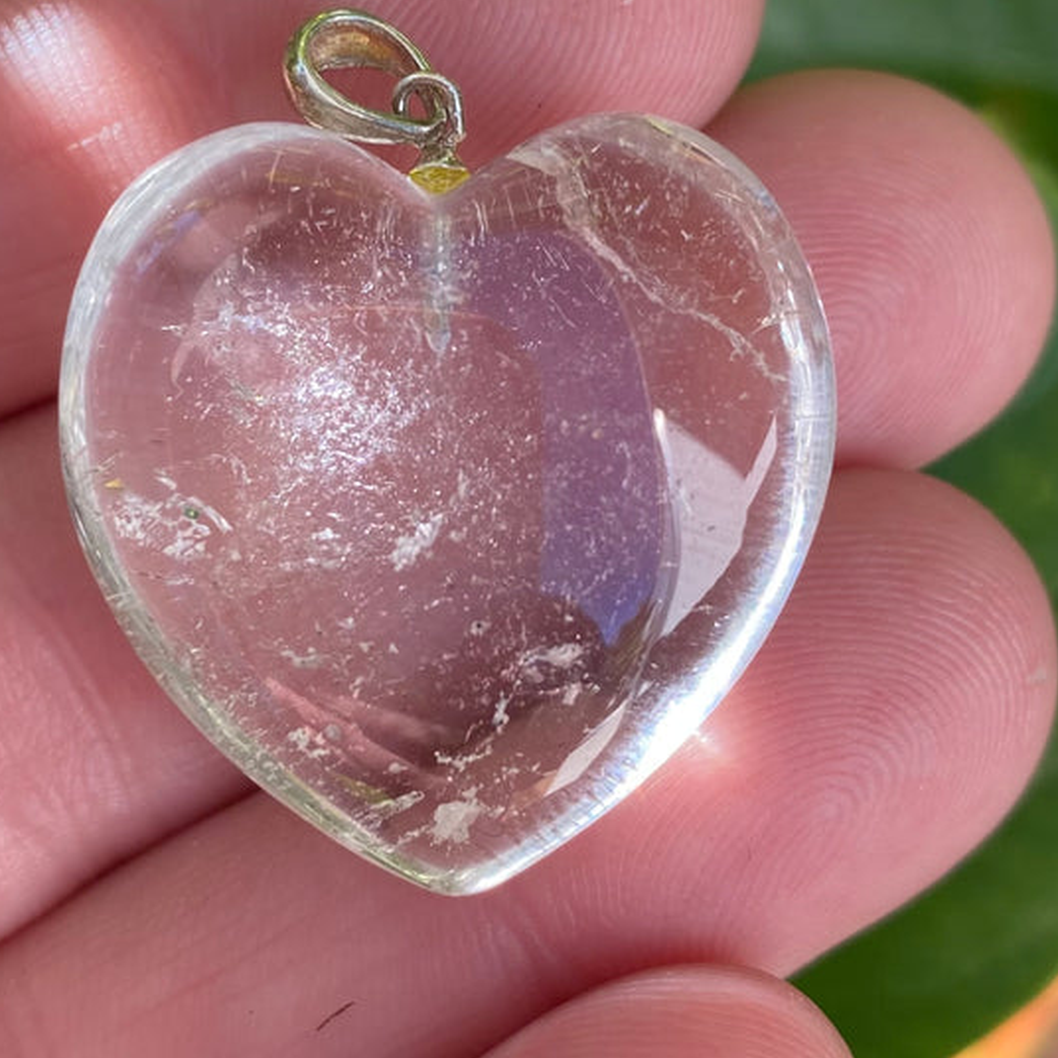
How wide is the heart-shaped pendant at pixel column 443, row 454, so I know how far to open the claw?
3.2 centimeters.
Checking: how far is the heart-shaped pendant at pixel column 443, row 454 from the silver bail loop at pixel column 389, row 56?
1.8 centimeters.
